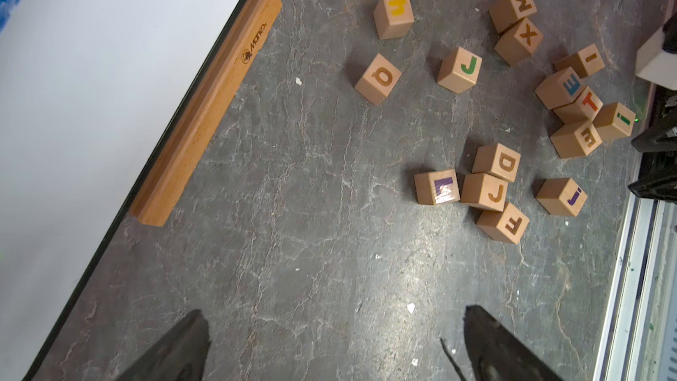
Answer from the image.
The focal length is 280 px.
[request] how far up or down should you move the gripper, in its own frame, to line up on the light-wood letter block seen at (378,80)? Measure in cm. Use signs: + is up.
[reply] 3.6
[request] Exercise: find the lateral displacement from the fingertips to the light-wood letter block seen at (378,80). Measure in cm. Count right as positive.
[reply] 4.1
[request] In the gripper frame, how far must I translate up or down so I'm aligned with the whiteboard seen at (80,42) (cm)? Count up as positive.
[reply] 7.7
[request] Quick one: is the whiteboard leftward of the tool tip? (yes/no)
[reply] Yes.
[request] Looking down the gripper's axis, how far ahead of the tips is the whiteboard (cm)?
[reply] 8.6
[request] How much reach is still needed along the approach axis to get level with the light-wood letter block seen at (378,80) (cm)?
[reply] 20.8
